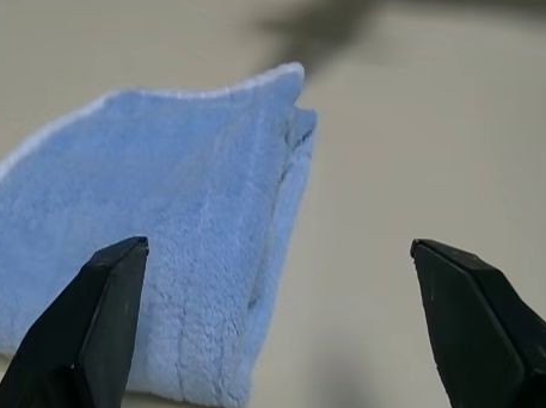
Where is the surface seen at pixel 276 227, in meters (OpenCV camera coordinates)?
(0.001, 0.011, 0.222)

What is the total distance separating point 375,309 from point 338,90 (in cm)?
16.0

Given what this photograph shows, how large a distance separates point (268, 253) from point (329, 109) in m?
0.124

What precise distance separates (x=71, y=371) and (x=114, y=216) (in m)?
0.138

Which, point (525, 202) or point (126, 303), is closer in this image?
point (126, 303)

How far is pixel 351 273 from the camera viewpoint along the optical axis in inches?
8.45

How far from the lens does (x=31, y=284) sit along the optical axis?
184 millimetres

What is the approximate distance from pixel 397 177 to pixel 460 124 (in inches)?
2.41

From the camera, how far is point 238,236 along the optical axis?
188 millimetres

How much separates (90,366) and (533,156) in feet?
0.845

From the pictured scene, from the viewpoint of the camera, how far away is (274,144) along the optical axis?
0.735 ft

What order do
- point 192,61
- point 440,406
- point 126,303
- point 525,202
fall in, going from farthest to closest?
point 192,61 > point 525,202 > point 440,406 > point 126,303

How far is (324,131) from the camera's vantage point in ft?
0.924

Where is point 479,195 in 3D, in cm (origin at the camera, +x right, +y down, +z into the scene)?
(10.3, -0.4, 24.5)

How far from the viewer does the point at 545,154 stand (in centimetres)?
26.4

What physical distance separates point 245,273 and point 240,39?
233 mm

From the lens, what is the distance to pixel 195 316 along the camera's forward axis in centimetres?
17.1

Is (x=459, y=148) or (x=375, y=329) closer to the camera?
(x=375, y=329)

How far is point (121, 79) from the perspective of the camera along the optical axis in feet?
1.076

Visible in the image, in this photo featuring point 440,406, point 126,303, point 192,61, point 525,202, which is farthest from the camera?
point 192,61

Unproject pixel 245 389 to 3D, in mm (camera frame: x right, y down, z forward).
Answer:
(-10, 69, 174)

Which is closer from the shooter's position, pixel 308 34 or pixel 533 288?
pixel 533 288

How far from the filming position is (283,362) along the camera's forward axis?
187 millimetres
